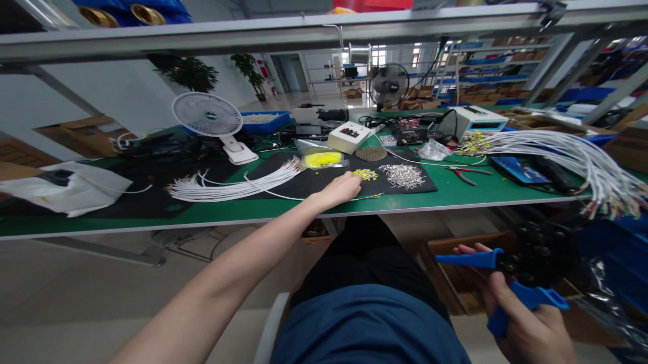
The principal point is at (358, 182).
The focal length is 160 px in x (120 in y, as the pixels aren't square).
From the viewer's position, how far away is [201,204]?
44.4 centimetres

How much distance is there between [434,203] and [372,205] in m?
0.161

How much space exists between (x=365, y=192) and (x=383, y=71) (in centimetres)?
151.8

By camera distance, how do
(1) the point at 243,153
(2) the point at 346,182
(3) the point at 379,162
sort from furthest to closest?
(1) the point at 243,153 → (3) the point at 379,162 → (2) the point at 346,182

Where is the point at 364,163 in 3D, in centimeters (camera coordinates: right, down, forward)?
(2.2, -9.1, 58.6)

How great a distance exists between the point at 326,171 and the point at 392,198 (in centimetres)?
26.7

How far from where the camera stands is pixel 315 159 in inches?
24.17

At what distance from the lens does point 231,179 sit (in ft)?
1.848

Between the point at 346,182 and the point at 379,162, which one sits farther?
the point at 379,162

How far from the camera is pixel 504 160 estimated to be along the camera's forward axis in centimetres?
54.3

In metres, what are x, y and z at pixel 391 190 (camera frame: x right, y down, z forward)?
(0.096, 0.031, 0.454)

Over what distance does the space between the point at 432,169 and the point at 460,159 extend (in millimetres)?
142

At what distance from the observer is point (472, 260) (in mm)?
232

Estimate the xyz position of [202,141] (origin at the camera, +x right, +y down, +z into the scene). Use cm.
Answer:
(-63.3, -22.0, 64.2)

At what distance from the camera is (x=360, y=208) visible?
401 mm

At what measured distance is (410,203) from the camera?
411mm

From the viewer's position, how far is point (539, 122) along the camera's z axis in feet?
1.937

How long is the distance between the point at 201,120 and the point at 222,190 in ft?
1.020

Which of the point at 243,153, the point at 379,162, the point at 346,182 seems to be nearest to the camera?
the point at 346,182

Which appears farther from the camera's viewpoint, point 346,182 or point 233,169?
point 233,169

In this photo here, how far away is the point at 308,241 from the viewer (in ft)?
3.426

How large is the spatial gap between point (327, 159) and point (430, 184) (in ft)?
1.257
